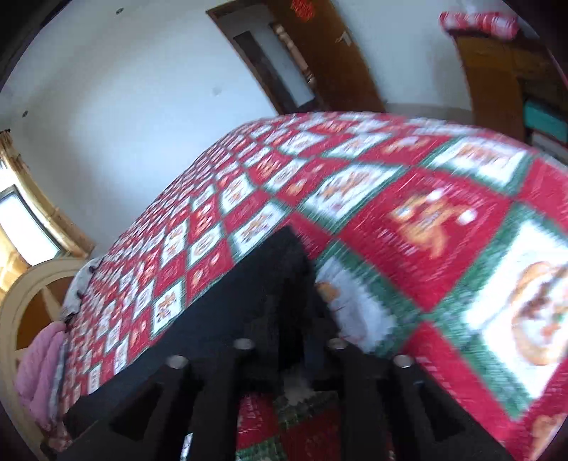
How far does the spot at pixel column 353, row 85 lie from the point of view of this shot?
Somewhere near 186.5 centimeters.

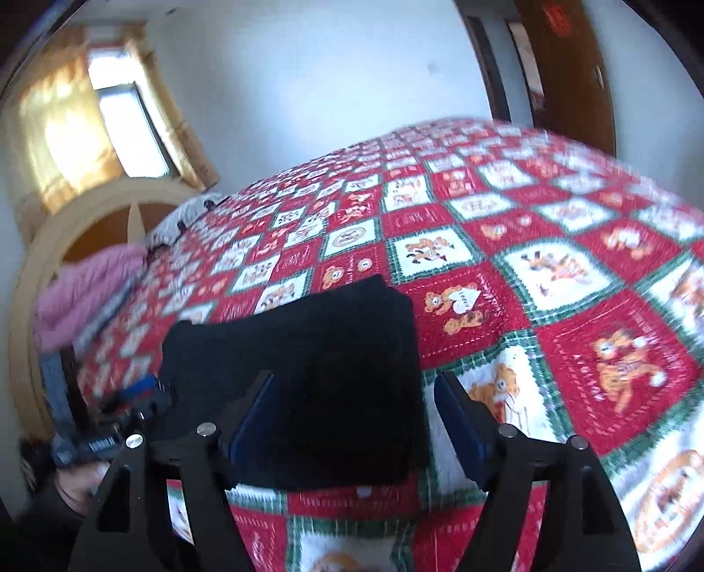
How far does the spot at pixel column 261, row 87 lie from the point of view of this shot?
Somewhere near 169.3 centimeters.

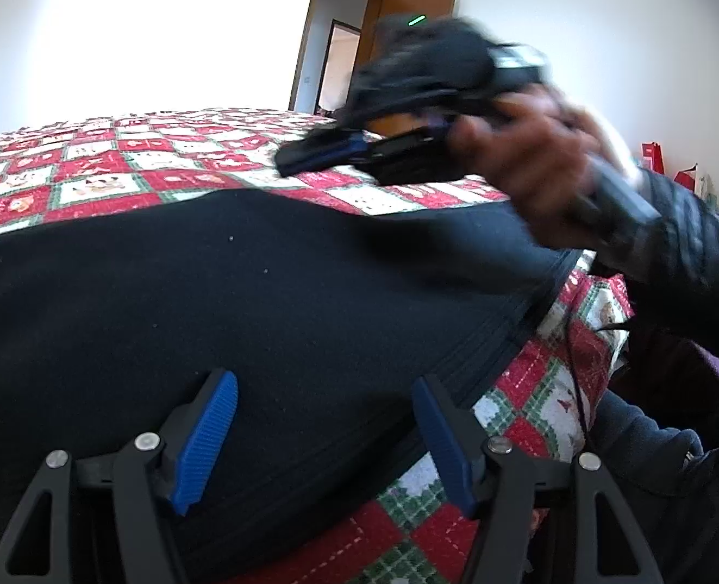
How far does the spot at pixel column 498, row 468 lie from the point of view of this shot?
Somewhere near 6.8 centimeters.

